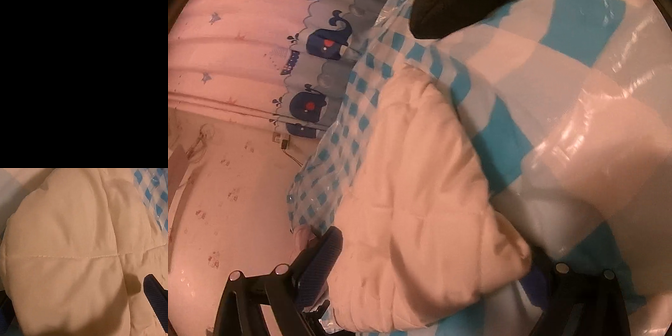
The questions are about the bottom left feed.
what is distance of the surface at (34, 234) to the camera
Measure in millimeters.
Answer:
86 mm.
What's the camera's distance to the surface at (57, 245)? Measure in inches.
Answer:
It's about 3.7 in away.
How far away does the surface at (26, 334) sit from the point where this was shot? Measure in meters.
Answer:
Its depth is about 0.073 m.
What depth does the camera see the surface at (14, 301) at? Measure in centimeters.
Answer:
7.4 cm or so.
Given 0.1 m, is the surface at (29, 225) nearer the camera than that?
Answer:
Yep.
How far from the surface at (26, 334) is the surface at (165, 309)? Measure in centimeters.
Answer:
That's roughly 8.9 cm.
